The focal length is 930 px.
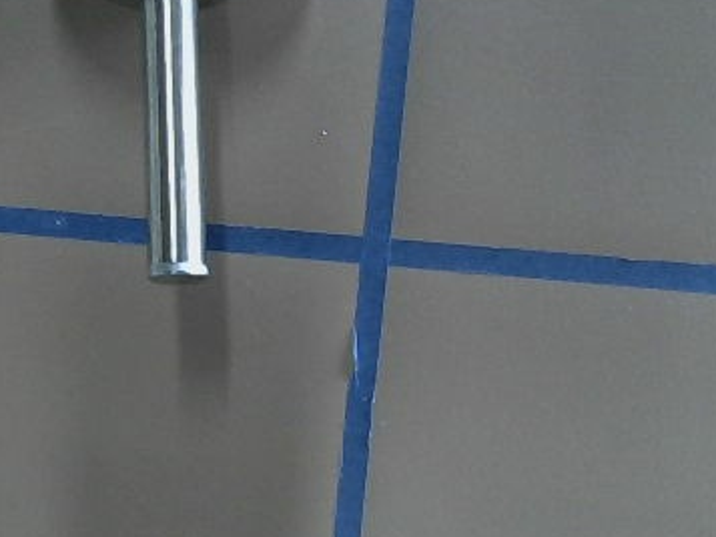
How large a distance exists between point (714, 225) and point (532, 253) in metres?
0.063

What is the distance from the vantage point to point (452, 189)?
0.337m

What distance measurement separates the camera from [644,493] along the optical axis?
0.326 metres

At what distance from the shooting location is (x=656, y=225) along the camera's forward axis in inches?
13.09

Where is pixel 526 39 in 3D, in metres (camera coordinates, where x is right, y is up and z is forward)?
(0.060, 0.081, 0.340)

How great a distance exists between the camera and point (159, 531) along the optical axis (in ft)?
1.095

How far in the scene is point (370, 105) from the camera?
341 mm

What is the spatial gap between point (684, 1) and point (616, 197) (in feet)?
0.237

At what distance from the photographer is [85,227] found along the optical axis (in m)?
0.343

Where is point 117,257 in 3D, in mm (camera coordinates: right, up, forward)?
(-89, 4, 342)

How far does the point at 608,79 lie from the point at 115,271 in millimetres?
191

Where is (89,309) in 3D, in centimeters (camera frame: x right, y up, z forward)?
(-10.0, -1.5, 34.1)

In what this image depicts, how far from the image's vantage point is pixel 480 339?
33.3 cm

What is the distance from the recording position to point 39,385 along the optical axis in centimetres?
34.0

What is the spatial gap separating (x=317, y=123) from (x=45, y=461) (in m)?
0.161

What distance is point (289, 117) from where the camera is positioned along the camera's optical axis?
0.342 meters

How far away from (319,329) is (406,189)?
0.059 metres

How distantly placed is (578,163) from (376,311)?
0.290ft
